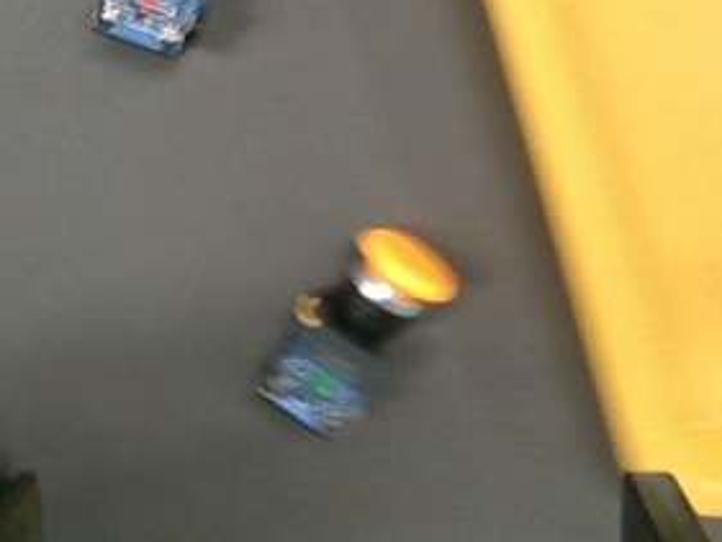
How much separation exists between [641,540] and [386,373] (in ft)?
0.909

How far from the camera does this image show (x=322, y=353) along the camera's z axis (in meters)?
0.390

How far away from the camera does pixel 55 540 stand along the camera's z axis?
44.5 centimetres

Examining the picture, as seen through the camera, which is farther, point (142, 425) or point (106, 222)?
point (142, 425)

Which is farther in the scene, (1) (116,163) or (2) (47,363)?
(2) (47,363)

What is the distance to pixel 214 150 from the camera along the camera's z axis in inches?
15.31

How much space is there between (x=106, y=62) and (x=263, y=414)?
15.8 cm

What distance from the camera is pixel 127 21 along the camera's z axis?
34.8cm

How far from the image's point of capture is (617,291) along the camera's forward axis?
376mm

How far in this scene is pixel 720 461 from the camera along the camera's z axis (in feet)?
1.326

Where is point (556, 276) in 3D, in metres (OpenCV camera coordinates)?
(0.079, 0.001, 0.402)

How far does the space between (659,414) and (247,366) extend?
16.5 cm

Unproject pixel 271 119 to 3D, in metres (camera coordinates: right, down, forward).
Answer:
(-0.035, -0.059, 0.385)

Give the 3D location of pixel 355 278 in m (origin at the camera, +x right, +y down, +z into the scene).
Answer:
(-0.002, 0.002, 0.390)

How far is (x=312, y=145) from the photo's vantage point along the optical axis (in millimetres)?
387

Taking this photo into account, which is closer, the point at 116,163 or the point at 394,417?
the point at 116,163

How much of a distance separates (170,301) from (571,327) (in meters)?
0.163

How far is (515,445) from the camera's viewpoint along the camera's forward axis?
42.7 centimetres

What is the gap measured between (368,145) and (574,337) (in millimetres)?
116

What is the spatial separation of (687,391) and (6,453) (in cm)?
28.5

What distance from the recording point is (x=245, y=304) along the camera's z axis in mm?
409
